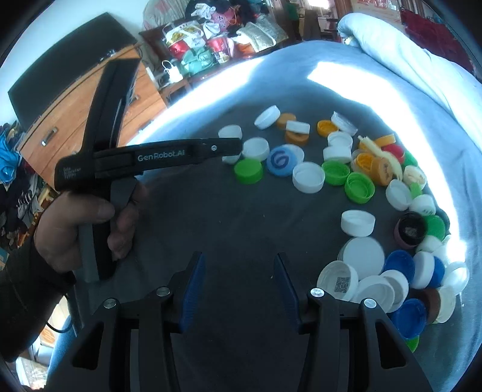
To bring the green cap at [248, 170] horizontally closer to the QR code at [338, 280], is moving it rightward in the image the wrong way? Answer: no
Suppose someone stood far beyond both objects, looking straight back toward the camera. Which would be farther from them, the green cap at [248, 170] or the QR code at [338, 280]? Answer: the QR code
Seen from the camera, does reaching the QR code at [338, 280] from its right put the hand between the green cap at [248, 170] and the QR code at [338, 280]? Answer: no
